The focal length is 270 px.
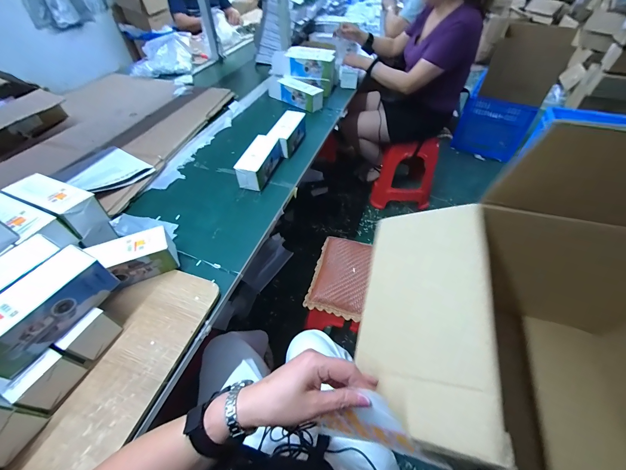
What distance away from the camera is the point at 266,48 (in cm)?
149.7

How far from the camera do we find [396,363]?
37.5 centimetres

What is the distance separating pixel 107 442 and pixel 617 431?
917mm

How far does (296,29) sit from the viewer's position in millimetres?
1380

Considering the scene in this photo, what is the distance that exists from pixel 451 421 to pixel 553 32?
2417 millimetres

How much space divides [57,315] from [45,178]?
13.54 inches

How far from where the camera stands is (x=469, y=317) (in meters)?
0.36

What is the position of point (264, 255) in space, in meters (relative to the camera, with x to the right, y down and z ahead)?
(-0.273, 0.115, 1.514)

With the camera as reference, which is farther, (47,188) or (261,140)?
(261,140)

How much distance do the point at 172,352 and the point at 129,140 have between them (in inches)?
31.58

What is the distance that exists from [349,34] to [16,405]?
66.85 inches

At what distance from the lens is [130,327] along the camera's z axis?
1.646 feet

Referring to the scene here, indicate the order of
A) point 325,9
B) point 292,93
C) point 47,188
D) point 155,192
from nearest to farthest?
1. point 47,188
2. point 155,192
3. point 292,93
4. point 325,9

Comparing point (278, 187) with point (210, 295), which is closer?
point (210, 295)

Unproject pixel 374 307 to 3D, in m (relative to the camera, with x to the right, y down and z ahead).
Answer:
(0.099, 0.117, 0.435)

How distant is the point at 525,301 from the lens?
2.415 ft

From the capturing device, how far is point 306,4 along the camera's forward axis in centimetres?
136.1

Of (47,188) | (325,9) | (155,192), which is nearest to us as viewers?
(47,188)

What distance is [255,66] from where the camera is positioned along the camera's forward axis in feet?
5.17

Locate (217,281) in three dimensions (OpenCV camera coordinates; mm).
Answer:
(-210, 101, 588)

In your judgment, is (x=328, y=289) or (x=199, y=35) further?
(x=199, y=35)

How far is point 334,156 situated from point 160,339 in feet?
5.61

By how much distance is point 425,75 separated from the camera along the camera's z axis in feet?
3.72
